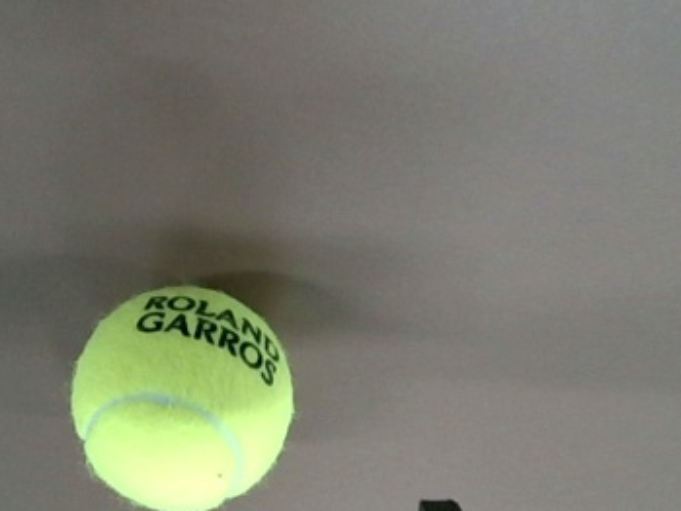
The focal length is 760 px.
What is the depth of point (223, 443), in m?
0.205
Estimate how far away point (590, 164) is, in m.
0.225
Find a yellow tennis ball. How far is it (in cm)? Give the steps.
Location: (184, 385)
Edge pixels: (71, 399), (291, 399)
Span in the image = 291 - 71 = 220 px
Physical span: about 6.3 cm
Distance from the camera = focal length * physical span / span in the image = 760 * 6.3 / 220 = 21.8 cm
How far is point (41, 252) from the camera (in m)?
0.251
